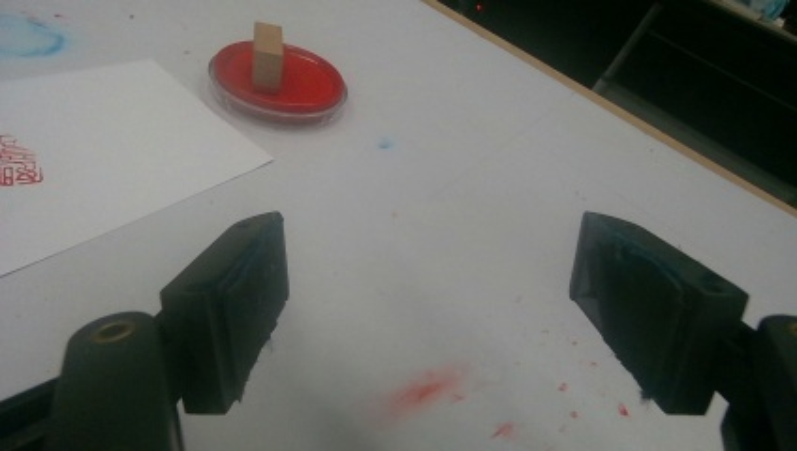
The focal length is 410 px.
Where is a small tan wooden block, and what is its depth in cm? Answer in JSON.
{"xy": [267, 59], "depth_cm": 21.8}
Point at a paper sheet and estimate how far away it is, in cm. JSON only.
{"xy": [117, 145], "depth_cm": 18.7}
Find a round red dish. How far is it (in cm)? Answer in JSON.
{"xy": [309, 98], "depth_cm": 23.5}
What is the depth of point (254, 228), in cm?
8.6
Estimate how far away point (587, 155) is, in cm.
33.0
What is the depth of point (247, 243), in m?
0.080
